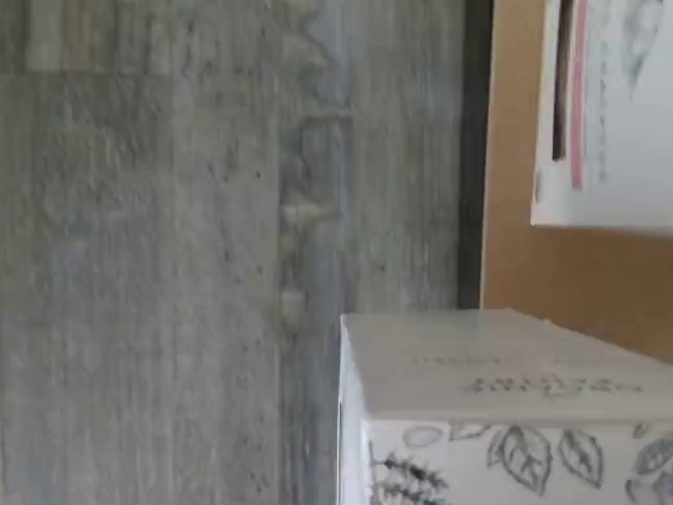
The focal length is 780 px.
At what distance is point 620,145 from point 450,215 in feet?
0.573

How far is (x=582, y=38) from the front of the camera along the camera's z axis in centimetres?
27.8

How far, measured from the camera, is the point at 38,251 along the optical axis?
1.329 ft

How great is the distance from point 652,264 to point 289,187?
180 mm

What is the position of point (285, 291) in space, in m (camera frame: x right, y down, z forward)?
(-0.027, 0.020, 0.413)

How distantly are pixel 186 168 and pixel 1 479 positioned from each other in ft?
0.618

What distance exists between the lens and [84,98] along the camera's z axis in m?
0.402

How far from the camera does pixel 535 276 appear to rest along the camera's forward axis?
1.142 feet

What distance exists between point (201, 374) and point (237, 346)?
0.078 ft

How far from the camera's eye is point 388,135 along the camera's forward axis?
41.2 centimetres

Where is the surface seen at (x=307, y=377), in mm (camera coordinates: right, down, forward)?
(-15, 66, 416)

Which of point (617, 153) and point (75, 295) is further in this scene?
point (75, 295)

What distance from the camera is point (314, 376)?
16.38 inches

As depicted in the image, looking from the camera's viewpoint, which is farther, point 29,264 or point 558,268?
point 29,264

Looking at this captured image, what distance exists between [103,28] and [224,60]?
0.061m

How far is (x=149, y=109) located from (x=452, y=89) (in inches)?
6.12

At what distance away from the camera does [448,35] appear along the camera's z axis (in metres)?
0.411

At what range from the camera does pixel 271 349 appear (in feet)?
1.359

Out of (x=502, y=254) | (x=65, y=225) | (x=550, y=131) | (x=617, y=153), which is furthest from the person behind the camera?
(x=65, y=225)

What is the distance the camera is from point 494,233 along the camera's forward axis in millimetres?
347

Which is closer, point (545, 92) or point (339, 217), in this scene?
point (545, 92)

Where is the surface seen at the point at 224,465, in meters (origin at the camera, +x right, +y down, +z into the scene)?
(-0.060, 0.113, 0.416)

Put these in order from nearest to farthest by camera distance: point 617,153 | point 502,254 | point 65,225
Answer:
1. point 617,153
2. point 502,254
3. point 65,225
